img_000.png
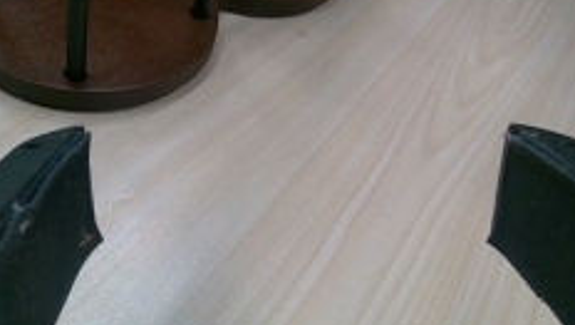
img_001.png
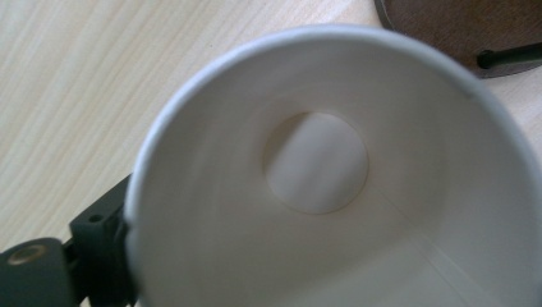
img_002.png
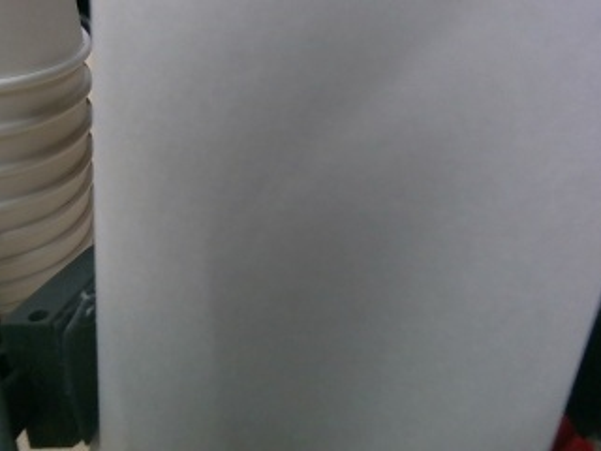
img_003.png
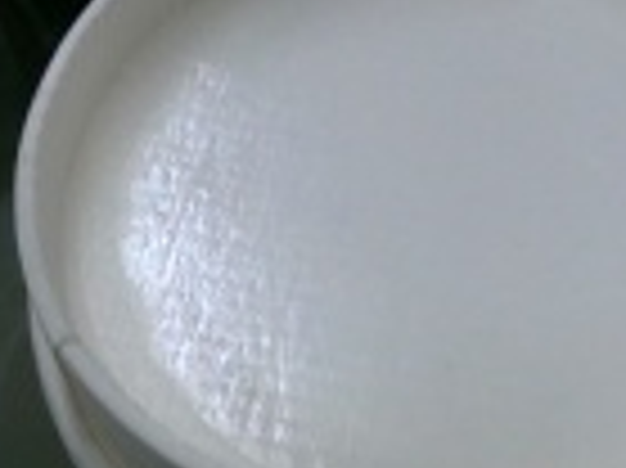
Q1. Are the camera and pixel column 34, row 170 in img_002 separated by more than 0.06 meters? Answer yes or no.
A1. Yes

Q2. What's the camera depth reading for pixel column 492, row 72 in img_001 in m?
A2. 0.133

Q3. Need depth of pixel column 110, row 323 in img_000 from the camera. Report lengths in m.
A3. 0.152

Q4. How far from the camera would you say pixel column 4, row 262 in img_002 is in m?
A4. 0.146

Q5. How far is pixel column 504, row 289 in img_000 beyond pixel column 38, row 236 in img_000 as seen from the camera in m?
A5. 0.125

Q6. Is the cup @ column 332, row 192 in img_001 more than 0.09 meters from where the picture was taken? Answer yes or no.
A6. Yes

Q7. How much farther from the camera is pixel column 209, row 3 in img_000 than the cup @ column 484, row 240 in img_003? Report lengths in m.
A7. 0.153

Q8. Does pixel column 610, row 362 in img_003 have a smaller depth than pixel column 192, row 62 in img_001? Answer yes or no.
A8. Yes

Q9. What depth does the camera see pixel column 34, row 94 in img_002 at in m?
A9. 0.121

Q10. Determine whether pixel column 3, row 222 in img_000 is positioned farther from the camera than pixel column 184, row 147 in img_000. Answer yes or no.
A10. No

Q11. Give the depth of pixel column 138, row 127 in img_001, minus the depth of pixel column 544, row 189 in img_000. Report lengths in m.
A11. 0.087

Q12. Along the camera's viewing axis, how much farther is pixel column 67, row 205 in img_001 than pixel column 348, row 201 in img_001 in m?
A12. 0.034

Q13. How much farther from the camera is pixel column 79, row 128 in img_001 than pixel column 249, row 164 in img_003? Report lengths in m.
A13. 0.104

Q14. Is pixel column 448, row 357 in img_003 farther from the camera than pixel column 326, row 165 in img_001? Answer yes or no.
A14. No

